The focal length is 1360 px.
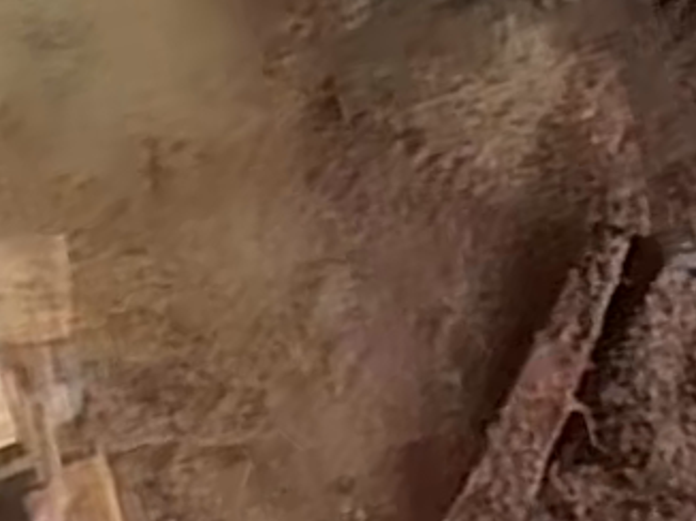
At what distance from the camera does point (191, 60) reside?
5.176 feet

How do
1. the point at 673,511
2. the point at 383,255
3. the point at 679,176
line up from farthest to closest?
1. the point at 383,255
2. the point at 673,511
3. the point at 679,176

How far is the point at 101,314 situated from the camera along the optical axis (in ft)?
4.913

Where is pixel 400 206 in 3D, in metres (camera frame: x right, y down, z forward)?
(0.058, -0.061, 1.516)

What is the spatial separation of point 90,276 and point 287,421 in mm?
267

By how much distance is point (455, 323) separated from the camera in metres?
1.462

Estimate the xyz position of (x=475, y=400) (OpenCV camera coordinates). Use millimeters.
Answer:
(134, 147, 1432)

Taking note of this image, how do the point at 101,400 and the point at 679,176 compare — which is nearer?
the point at 679,176

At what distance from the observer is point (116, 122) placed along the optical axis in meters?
1.569

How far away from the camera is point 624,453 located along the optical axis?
1.379m

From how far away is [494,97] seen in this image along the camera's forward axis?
149.0 centimetres

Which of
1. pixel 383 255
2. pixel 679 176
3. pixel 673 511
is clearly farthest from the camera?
pixel 383 255

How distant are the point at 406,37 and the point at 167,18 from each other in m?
0.279

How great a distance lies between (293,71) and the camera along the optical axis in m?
1.567

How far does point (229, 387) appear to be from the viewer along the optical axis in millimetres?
1482

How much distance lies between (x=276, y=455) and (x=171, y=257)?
0.251 meters

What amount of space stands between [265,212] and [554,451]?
42.3 centimetres

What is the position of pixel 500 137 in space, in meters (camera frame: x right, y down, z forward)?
(0.168, -0.135, 1.489)

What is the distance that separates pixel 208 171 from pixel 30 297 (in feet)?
1.741

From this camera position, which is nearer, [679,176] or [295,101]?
[679,176]

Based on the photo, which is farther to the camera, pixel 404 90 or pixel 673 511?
pixel 404 90

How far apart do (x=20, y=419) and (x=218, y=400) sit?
52.6cm

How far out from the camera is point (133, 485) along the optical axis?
4.755 feet
